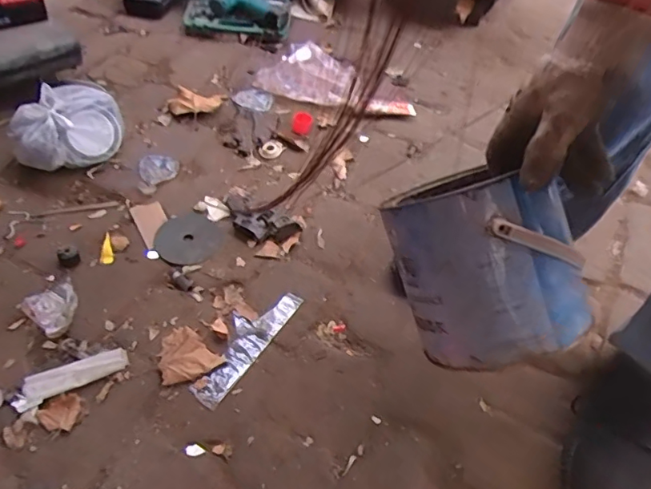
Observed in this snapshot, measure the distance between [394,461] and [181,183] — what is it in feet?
1.805

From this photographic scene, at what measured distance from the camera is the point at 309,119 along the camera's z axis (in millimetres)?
1021

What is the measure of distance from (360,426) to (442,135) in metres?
0.634

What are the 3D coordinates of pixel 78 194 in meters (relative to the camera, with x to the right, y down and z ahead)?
(-0.394, -0.080, 0.818)

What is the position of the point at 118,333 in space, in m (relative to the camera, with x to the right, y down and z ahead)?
(-0.270, 0.116, 0.673)

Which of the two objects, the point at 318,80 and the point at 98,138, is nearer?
the point at 98,138

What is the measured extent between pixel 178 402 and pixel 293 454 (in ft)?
0.499

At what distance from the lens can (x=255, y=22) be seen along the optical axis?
4.226 feet

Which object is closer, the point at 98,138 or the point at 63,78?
the point at 98,138

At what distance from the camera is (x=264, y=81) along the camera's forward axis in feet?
3.551

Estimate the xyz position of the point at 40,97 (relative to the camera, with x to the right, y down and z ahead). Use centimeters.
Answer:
(-45.0, -23.2, 81.1)

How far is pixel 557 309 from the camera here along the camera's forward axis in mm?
437

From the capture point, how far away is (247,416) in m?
0.627

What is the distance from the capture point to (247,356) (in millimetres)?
674

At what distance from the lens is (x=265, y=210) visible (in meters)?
0.838

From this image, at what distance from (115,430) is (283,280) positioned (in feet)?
0.966

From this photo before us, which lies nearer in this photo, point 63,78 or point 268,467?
point 268,467

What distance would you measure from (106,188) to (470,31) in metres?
0.966

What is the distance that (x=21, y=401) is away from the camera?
58.6 cm

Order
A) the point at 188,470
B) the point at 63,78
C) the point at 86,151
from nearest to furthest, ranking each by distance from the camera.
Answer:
the point at 188,470, the point at 86,151, the point at 63,78

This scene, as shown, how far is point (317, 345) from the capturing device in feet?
2.294

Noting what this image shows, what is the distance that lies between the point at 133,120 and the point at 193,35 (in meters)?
0.383

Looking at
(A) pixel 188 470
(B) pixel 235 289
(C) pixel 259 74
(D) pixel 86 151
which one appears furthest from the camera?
(C) pixel 259 74
